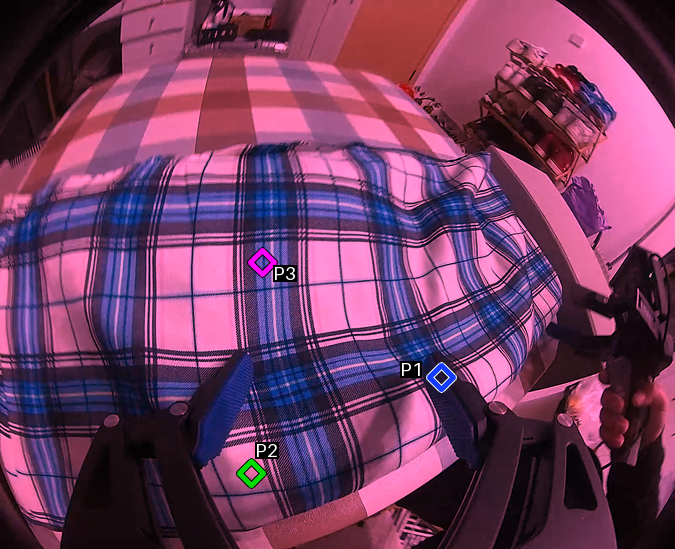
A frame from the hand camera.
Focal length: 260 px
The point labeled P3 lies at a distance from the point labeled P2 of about 9.6 cm.
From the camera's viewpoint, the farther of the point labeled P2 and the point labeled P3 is the point labeled P3.
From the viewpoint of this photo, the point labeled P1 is 9.1 cm away.
